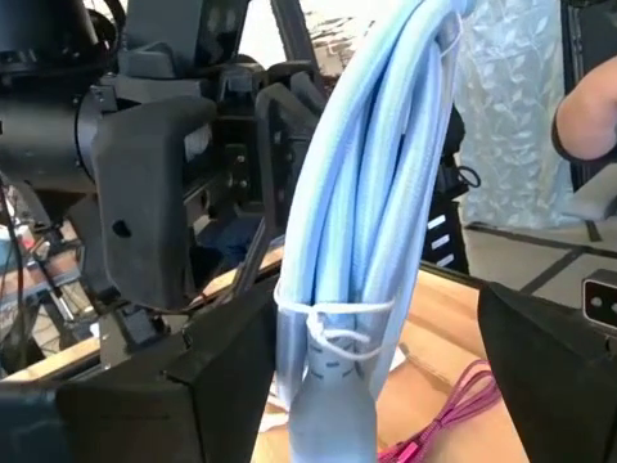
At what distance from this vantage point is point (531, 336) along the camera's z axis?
3.09 inches

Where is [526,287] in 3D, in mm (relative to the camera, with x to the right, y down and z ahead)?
(1080, 277, 1958)

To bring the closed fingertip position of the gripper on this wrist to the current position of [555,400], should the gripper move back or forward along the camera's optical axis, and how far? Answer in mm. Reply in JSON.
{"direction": "back", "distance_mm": 36}

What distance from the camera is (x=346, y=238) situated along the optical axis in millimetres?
92

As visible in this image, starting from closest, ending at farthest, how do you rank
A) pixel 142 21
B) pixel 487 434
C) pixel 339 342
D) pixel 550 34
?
pixel 339 342, pixel 142 21, pixel 487 434, pixel 550 34

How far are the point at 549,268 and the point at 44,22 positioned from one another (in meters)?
2.323

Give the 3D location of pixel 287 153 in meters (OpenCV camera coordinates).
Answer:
(-0.008, -0.032, 0.174)

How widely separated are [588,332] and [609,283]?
352 mm

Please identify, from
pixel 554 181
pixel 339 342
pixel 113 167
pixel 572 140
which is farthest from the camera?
pixel 554 181

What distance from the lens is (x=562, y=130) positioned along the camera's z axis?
2.433 ft

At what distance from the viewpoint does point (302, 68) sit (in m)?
0.212

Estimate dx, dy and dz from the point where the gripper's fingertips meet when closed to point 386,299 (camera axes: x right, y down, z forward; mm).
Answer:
(-3, -5, -13)

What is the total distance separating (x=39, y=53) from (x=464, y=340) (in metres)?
0.428

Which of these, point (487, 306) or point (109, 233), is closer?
point (487, 306)

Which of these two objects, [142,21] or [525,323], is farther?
[142,21]

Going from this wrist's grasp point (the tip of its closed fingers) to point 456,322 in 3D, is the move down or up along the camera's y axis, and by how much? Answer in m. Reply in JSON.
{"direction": "down", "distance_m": 0.086}

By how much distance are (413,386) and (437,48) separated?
14.92 inches

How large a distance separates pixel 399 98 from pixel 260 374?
66mm

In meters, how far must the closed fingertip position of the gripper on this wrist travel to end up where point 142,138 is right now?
0.082

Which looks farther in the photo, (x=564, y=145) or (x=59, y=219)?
(x=564, y=145)

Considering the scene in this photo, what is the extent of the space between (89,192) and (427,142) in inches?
6.99

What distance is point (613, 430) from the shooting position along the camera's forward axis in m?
0.058

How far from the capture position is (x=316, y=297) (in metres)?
0.094

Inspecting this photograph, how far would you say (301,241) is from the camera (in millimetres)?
91

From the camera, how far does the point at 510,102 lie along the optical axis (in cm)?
228.8

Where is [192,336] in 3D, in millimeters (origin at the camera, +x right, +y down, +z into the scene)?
(-20, 18, 75)

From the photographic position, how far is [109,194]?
12.5cm
